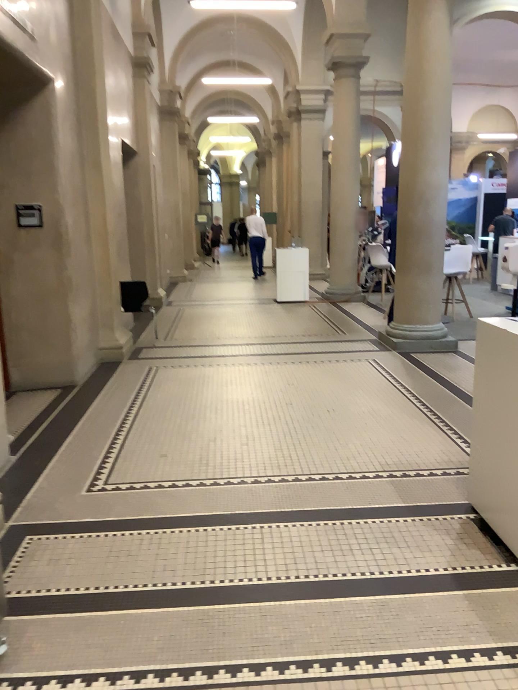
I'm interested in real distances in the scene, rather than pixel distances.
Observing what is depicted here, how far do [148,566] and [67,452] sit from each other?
145 cm

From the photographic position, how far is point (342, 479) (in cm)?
328

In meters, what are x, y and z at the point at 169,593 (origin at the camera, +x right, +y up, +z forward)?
(-0.35, -1.03, 2.31)

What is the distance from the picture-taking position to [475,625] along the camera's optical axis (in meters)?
2.10

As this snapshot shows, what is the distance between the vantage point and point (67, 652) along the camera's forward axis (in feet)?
6.57

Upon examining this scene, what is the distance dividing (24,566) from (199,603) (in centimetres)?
83

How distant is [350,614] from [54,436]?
257cm

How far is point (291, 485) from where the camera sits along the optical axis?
323 centimetres

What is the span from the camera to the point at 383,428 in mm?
4020

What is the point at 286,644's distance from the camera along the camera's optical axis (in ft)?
6.63

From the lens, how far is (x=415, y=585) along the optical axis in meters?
2.31

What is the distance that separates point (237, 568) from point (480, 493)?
4.10 feet

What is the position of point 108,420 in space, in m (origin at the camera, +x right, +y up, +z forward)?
(-1.11, -0.62, 4.26)

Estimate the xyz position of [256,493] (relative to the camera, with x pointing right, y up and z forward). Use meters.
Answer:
(-0.01, -0.85, 3.14)

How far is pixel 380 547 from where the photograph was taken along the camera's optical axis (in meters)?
2.60

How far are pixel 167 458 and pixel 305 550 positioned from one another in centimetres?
130

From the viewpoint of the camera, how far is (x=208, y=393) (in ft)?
16.0
